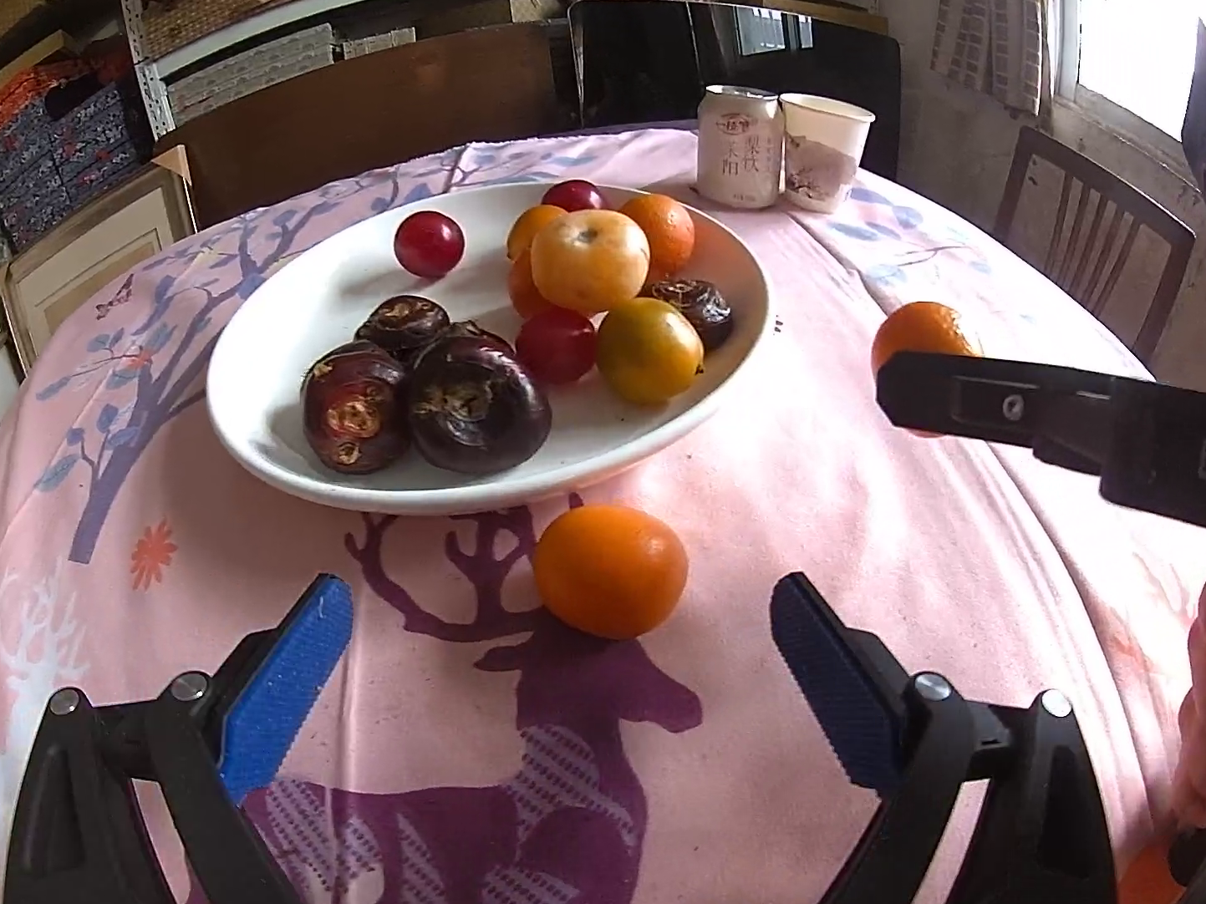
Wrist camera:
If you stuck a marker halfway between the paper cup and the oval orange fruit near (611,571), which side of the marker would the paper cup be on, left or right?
Right.
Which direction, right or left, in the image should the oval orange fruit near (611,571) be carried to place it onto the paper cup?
Right.
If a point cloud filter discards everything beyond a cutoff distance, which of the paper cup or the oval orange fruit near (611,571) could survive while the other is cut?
The oval orange fruit.
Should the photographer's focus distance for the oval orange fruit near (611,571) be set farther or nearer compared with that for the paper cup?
Nearer.
